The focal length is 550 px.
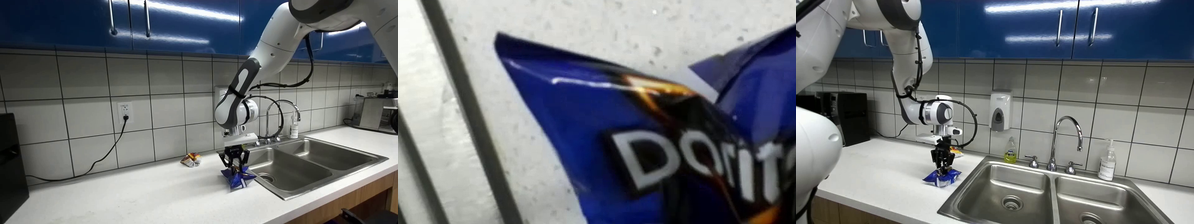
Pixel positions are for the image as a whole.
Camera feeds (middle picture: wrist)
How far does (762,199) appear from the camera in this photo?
0.472ft

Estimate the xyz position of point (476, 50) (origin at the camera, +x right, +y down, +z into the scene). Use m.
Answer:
(-0.046, -0.023, 0.220)

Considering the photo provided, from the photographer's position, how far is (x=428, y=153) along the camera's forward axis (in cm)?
22.7

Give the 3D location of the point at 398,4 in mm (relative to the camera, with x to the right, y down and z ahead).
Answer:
(-74, -40, 219)

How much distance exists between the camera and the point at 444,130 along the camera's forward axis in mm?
224

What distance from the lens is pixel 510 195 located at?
230 mm

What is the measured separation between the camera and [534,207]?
0.746ft

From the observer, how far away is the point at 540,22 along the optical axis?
0.701ft

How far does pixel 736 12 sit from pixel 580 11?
58mm

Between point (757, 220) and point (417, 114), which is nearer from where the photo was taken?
point (757, 220)

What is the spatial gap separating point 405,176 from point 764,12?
0.158m

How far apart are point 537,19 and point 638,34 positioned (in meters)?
0.038

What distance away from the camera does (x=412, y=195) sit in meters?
0.236

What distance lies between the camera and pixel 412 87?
224mm

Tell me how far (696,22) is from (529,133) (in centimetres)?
7.8

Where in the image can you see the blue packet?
(714, 150)
